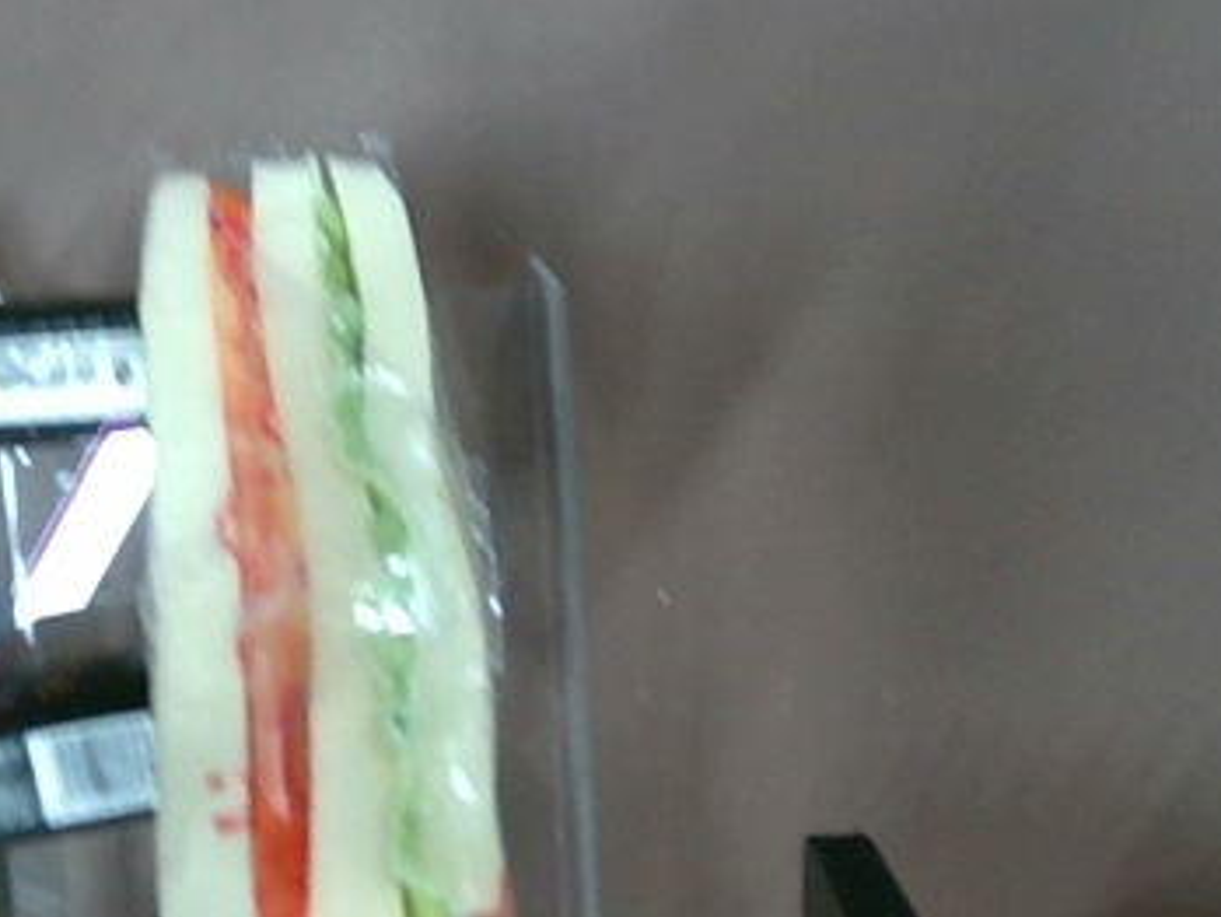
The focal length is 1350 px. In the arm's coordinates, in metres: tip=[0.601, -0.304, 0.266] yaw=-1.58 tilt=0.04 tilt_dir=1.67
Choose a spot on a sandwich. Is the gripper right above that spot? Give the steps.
Sandwich: at (320, 561)
Going straight down, the gripper lands at: (457, 689)
Gap right in the image ≈ -0.022 m
Gap up in the image ≈ 0.018 m
Image right, in the arm's axes = (cos(yaw), sin(yaw)) = (cos(-1.58), sin(-1.58)) = (-0.009, -1.000)
Image up, in the arm's axes = (-sin(yaw), cos(yaw)) = (1.000, -0.009)
Move = gap right × image right + gap up × image up = -0.022 × (-0.009, -1.000) + 0.018 × (1.000, -0.009) = (0.018, 0.022) m
New position = tip + move = (0.601, -0.304) + (0.018, 0.022) = (0.619, -0.282) m
Length of the move = √(0.018² + 0.022²) = 0.028 m
Lined up (within 0.02 m)? 0.028 ≥ 0.02, so no
